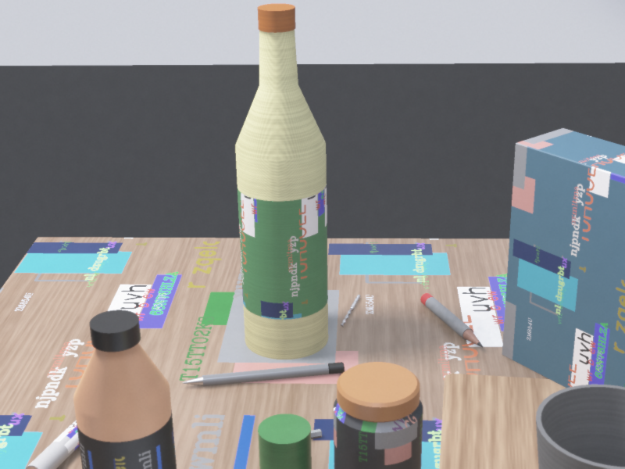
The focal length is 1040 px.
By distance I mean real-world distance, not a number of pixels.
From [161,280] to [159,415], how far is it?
0.430 m

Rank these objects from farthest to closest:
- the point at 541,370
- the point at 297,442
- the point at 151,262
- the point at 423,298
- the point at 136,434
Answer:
the point at 151,262 > the point at 423,298 > the point at 541,370 > the point at 297,442 > the point at 136,434

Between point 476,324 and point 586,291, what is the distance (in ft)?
0.549

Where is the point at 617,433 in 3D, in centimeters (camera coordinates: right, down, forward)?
(19.4, 12.6, 66.0)

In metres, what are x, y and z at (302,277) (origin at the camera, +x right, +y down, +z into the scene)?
(-0.008, 0.037, 0.886)

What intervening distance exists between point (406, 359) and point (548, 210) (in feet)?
0.610

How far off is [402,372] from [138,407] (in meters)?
0.185

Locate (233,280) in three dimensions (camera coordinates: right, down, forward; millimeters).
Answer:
(-81, 47, 1060)

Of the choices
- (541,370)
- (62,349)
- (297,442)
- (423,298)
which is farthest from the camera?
(423,298)

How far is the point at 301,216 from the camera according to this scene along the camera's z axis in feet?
2.833

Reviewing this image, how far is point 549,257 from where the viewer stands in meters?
0.838

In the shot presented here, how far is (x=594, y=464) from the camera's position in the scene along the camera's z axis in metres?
0.581

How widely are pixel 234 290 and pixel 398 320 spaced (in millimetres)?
172

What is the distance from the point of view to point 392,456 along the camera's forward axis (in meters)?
0.690

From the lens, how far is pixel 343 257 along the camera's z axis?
43.53 inches

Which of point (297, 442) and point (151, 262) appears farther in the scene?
point (151, 262)

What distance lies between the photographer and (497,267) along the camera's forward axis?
107.6 cm

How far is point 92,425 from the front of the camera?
633 millimetres

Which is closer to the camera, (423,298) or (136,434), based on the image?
(136,434)

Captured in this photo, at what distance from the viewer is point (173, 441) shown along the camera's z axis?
667mm

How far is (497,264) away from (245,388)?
1.118 feet

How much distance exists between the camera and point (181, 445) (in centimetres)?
79.9
